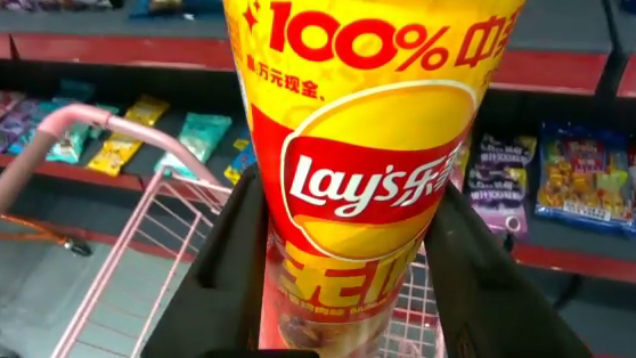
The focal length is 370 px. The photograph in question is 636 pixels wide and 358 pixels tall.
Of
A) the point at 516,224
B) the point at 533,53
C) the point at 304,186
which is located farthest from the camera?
the point at 516,224

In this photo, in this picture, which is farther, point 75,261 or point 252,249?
point 75,261

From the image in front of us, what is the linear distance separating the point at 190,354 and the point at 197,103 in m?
1.030

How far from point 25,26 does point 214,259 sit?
2.545 feet

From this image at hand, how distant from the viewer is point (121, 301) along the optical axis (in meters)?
1.191

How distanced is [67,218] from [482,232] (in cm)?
154.1

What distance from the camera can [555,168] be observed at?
0.714 metres

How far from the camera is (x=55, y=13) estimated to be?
63.1 cm

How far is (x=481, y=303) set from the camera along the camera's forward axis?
70mm

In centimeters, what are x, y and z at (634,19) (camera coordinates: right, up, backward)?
(33.0, 16.5, -38.5)

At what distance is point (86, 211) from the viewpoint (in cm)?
131.6

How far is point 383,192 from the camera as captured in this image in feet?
0.242

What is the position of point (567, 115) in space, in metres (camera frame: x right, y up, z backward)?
(0.516, 0.131, -0.759)

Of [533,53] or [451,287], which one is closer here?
[451,287]

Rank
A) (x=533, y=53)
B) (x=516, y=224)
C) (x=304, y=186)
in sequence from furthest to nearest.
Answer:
(x=516, y=224), (x=533, y=53), (x=304, y=186)

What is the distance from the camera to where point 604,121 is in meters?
0.745

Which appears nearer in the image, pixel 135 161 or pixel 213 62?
pixel 213 62

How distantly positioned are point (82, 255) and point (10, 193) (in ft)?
3.230

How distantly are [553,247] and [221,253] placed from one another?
28.77 inches

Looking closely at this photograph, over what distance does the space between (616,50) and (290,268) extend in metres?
0.430

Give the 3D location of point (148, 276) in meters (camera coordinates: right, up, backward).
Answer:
(-0.560, -0.325, -1.221)

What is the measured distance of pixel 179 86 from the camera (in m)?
0.991

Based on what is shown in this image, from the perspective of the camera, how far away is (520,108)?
2.552 ft
